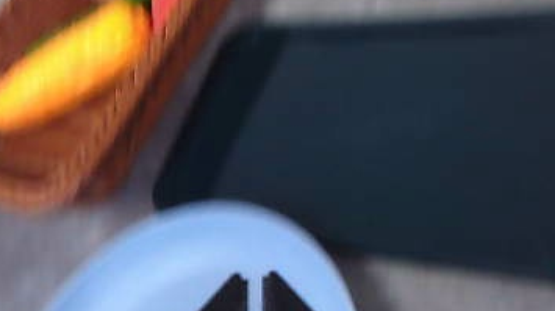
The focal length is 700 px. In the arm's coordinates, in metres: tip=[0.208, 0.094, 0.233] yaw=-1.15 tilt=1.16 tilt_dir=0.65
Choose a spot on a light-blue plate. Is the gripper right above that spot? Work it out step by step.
Light-blue plate: pixel (125, 305)
Going straight down, the gripper lands: below the picture
Offset right in the picture ≈ -0.182 m
Offset up in the picture ≈ 0.131 m
Picture right, in the arm's axes = (cos(yaw), sin(yaw)) = (cos(-1.15), sin(-1.15)) = (0.408, -0.913)
Picture up, in the arm's axes = (-sin(yaw), cos(yaw)) = (0.913, 0.408)
Move = offset right * picture right + offset up * picture up = -0.182 * (0.408, -0.913) + 0.131 * (0.913, 0.408) = (0.045, 0.220) m
New position = tip + move = (0.208, 0.094) + (0.045, 0.220) = (0.253, 0.314) m
Distance to move = sqrt(0.045^2 + 0.220^2) = 0.225 m
Lined up (within 0.02 m)? 0.225 >= 0.02, so no
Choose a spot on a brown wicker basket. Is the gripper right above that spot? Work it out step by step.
Brown wicker basket: pixel (77, 157)
Going straight down, the gripper lands: below the picture
Offset right in the picture ≈ -0.184 m
Offset up in the picture ≈ 0.198 m
Picture right, in the arm's axes = (cos(yaw), sin(yaw)) = (cos(-1.15), sin(-1.15)) = (0.408, -0.913)
Picture up, in the arm's axes = (-sin(yaw), cos(yaw)) = (0.913, 0.408)
Move = offset right * picture right + offset up * picture up = -0.184 * (0.408, -0.913) + 0.198 * (0.913, 0.408) = (0.106, 0.249) m
New position = tip + move = (0.208, 0.094) + (0.106, 0.249) = (0.314, 0.343) m
Distance to move = sqrt(0.106^2 + 0.249^2) = 0.271 m
Lined up (within 0.02 m)? 0.271 >= 0.02, so no
